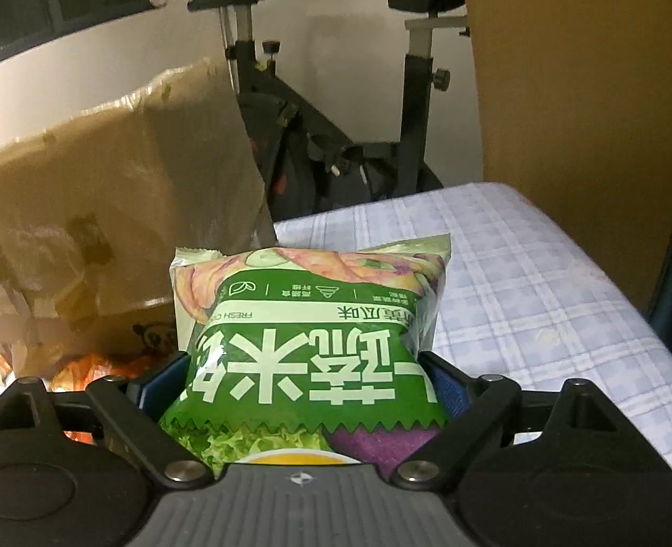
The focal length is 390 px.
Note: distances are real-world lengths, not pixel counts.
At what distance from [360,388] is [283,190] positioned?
49.94 inches

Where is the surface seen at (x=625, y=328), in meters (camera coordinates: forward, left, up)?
(0.256, -0.235, -0.046)

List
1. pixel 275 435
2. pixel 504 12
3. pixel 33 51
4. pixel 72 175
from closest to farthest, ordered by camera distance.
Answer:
1. pixel 275 435
2. pixel 72 175
3. pixel 504 12
4. pixel 33 51

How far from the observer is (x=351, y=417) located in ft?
0.30

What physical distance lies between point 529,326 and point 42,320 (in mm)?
390

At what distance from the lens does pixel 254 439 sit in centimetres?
8.5

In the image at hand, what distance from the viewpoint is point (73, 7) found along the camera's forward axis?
3.179 ft

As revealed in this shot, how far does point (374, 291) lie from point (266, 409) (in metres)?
0.05

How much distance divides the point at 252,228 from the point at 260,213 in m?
0.03

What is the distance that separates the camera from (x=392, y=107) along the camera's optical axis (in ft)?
4.00

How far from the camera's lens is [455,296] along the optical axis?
13.15 inches

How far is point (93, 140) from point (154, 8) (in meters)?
1.49

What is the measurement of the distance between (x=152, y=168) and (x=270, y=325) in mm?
140

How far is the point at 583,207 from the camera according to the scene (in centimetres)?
47.2

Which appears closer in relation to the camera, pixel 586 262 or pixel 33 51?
pixel 586 262

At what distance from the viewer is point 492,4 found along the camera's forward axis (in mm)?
394

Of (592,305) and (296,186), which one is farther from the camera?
(296,186)

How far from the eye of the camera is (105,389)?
80 millimetres

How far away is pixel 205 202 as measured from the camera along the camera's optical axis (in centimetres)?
24.9

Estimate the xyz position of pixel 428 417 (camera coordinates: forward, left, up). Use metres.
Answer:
(0.093, -0.023, -0.036)

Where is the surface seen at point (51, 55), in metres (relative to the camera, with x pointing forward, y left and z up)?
(0.884, 0.892, 0.695)

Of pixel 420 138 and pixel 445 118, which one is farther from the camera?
pixel 445 118

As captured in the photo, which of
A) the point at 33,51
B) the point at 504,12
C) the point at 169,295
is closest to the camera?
the point at 169,295
